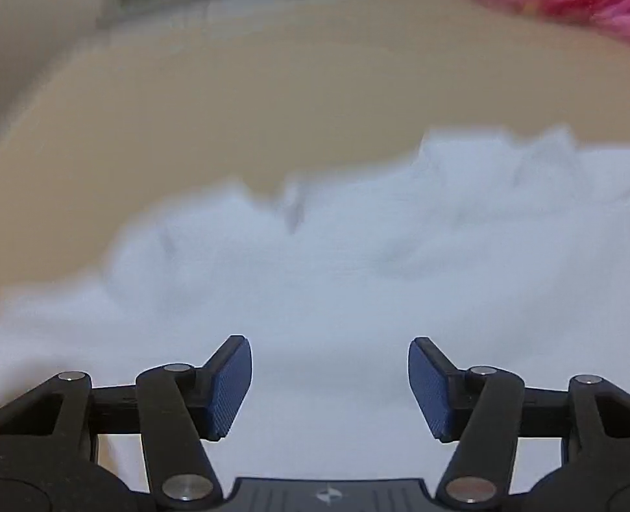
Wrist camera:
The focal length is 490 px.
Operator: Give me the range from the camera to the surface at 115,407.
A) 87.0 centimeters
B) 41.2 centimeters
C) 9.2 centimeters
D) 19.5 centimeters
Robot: C) 9.2 centimeters
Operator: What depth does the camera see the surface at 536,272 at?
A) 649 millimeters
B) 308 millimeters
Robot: B) 308 millimeters
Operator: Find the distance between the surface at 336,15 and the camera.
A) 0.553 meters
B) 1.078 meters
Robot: B) 1.078 meters
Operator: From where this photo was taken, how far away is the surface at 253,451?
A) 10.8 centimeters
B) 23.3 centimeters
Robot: B) 23.3 centimeters
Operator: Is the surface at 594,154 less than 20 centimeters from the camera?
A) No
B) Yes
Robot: A) No
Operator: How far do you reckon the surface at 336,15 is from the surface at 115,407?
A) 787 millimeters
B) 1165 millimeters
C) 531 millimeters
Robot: B) 1165 millimeters
